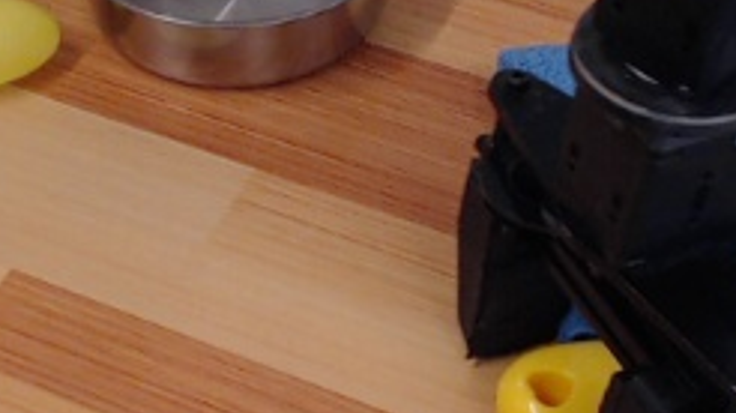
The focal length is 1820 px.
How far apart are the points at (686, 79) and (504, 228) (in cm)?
8.1
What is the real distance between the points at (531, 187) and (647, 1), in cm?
8.2
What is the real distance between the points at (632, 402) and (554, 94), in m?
0.078
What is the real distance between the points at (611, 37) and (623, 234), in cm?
4.2
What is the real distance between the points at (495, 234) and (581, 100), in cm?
5.3
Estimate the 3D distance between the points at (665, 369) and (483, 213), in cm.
6.1
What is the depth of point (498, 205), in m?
0.410
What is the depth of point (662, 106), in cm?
34.0
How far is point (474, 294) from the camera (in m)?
0.429
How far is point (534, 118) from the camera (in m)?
0.406
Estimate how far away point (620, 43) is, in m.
0.347
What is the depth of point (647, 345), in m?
0.382
